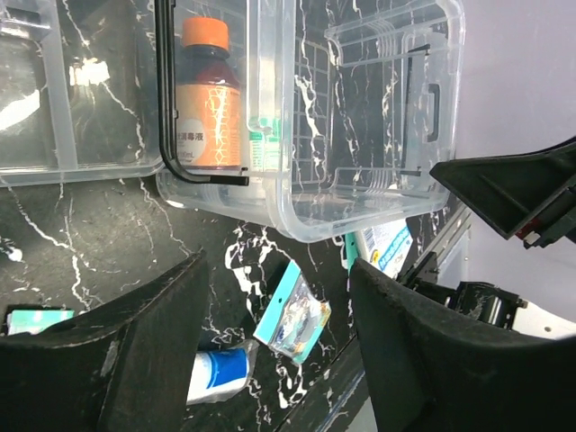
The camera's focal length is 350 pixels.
How far are the tips of the gripper jaws from the orange bottle?
1) 12.3 centimeters
2) 6.0 centimeters
3) 1.4 centimeters
4) 2.9 centimeters
1
